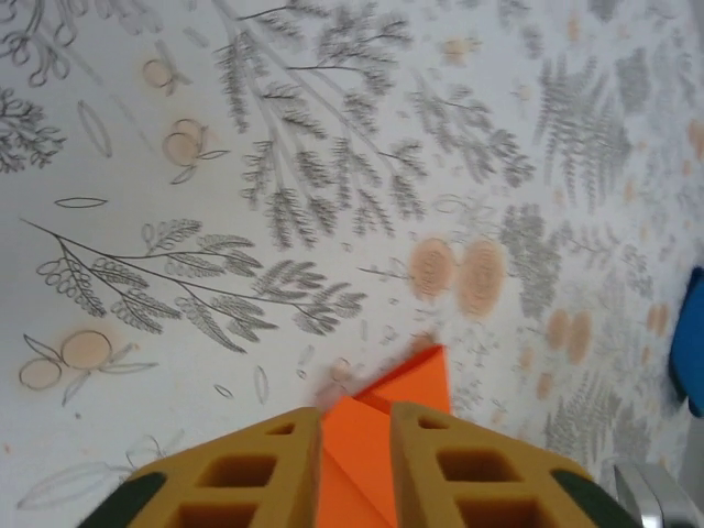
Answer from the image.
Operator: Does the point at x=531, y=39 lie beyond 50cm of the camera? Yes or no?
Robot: No
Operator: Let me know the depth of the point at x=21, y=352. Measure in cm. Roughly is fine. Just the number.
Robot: 10
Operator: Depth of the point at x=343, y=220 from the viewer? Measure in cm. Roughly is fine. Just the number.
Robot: 16
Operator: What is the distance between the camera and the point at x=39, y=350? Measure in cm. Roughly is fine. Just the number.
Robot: 11
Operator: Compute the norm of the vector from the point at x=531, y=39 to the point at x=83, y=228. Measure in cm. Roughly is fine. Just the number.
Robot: 24
